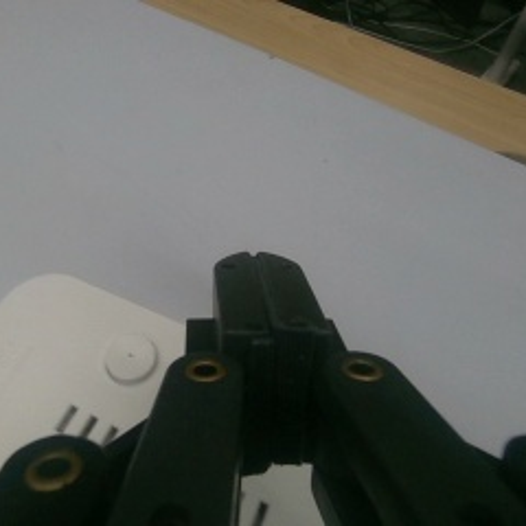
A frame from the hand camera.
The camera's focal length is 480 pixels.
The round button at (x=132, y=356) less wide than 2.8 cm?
yes

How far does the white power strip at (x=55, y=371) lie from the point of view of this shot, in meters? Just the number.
0.131

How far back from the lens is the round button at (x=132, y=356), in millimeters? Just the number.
133

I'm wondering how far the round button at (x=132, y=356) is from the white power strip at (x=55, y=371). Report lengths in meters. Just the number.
0.021

